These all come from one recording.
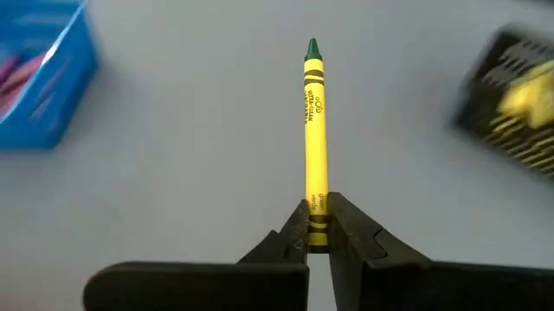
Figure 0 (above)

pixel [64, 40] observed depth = 23.2 cm
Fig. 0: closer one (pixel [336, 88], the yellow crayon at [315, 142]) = the yellow crayon at [315, 142]
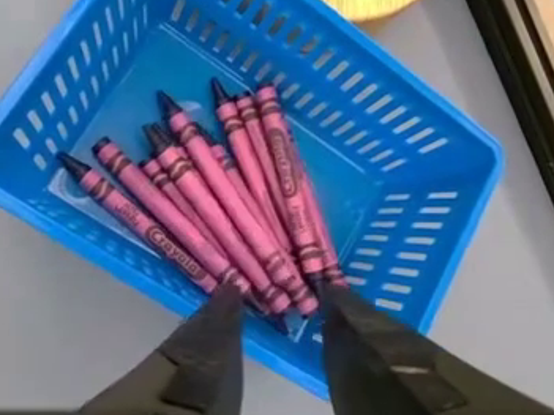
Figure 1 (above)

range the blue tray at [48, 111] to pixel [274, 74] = 9.3 cm
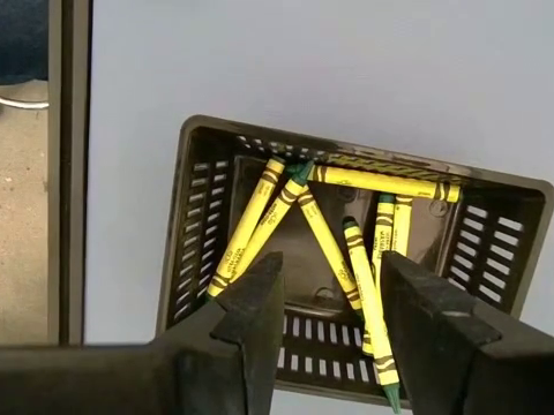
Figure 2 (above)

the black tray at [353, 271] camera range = 20.8 cm
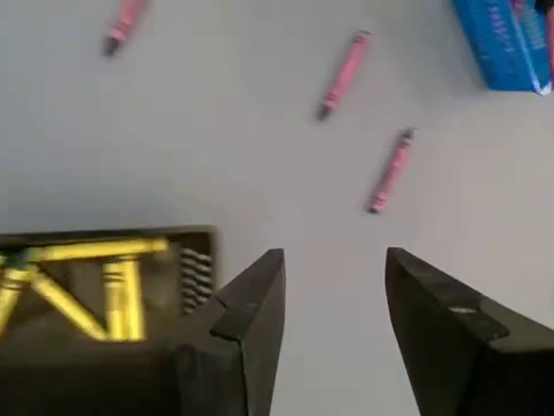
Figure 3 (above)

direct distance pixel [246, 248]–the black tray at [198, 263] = 5.5 cm
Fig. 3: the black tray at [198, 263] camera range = 24.4 cm
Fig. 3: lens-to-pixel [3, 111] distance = 22.9 cm
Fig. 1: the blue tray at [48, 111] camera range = 15.8 cm
